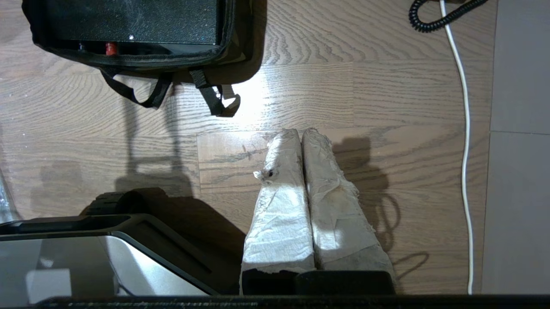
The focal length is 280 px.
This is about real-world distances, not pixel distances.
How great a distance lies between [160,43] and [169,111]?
0.609ft

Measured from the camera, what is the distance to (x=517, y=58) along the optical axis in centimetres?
49.0

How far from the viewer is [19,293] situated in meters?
0.366

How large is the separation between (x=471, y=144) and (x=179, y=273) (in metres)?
0.602

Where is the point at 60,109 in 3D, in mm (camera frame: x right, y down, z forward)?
(-462, -100, 589)

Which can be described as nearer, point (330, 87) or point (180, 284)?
point (180, 284)

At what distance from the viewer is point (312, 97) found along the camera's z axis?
571mm

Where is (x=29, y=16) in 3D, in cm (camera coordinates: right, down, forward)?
(-36.4, -20.6, 40.6)

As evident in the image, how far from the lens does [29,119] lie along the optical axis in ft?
1.955

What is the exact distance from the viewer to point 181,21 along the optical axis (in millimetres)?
415

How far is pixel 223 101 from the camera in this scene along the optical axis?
1.898 ft

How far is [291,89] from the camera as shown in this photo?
1.872 ft

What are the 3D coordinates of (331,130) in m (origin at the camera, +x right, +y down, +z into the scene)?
(0.117, -0.053, 0.580)

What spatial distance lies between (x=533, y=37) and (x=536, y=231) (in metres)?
0.328

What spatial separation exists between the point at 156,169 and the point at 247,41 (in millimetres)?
333

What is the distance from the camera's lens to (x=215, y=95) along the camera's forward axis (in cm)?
57.2

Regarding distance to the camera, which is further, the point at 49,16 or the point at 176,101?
the point at 176,101

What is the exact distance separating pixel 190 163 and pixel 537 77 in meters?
0.651

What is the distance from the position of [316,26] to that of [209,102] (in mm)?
264

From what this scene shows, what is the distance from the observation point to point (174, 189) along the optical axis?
608 mm

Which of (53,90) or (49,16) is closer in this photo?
(49,16)
